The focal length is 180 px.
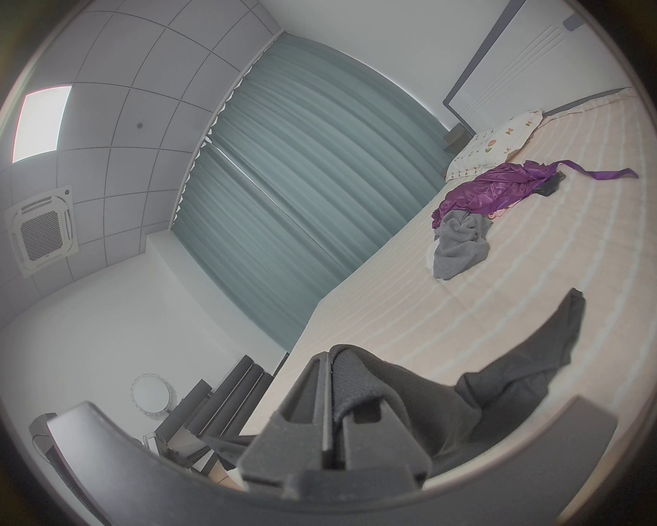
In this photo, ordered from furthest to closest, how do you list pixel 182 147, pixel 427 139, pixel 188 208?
pixel 188 208 > pixel 182 147 > pixel 427 139

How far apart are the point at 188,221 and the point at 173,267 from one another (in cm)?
72.1

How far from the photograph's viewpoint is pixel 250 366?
2.07m

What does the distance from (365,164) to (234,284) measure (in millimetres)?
2223

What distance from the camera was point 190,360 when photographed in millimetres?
1752

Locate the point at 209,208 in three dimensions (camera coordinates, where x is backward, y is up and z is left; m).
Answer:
(-2.048, 0.732, 1.592)

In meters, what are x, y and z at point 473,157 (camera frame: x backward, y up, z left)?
(-0.679, 0.560, -0.769)

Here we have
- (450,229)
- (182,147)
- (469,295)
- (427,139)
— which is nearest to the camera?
(469,295)

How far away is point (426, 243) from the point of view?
71.1 centimetres

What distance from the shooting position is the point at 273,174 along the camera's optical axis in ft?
5.61

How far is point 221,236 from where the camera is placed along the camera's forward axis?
213.3 cm

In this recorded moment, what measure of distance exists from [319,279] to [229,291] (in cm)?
147.4

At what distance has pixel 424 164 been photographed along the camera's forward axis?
4.443 ft

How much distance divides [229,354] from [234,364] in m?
0.16

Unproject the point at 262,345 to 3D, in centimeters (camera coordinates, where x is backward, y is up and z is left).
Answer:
(-235.9, -118.6, 95.7)

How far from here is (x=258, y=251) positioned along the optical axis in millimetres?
2058

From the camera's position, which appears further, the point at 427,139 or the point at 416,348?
the point at 427,139

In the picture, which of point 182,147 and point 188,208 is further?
point 188,208

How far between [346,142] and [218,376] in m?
3.09

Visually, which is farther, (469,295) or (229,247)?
(229,247)

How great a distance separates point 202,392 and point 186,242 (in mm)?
2182

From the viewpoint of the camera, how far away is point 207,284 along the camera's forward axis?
7.654 ft

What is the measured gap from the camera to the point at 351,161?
1498 mm
